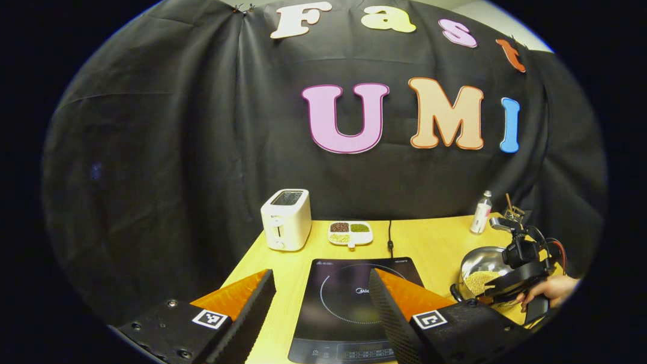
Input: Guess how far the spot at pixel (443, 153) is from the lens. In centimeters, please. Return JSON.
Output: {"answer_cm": 62.5}
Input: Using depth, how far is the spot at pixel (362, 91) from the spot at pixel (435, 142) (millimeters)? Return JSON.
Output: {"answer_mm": 337}
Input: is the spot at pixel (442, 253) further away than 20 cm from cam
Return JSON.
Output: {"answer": true}
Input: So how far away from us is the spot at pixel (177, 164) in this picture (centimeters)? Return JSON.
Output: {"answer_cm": 49.5}
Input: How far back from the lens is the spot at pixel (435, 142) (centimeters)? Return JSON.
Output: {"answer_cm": 60.9}
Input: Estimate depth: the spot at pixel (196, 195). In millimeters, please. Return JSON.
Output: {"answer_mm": 601}
